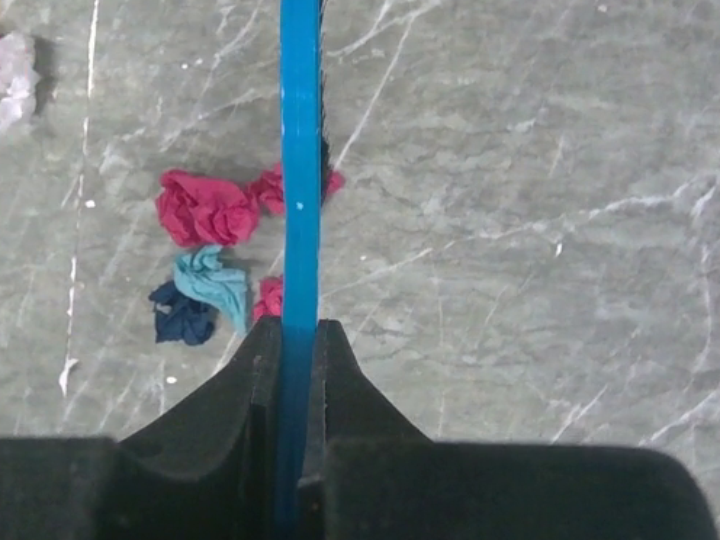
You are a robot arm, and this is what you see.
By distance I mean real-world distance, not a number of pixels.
Checking: how far is pixel (28, 189) from pixel (357, 293)?
25.5 cm
i need the depth for pixel (357, 293)
44.2 cm
Say whether pixel (529, 505) sits closer to the lens than pixel (450, 282) does. Return a boolean.
true
What is the distance between the camera and pixel (28, 189)?
44.9 cm
How far is pixel (434, 292) to pixel (696, 92)?
20.6 cm
In this photo, does pixel (696, 344) lie less than 31 cm from the point the shot was taken from? Return a boolean.
false
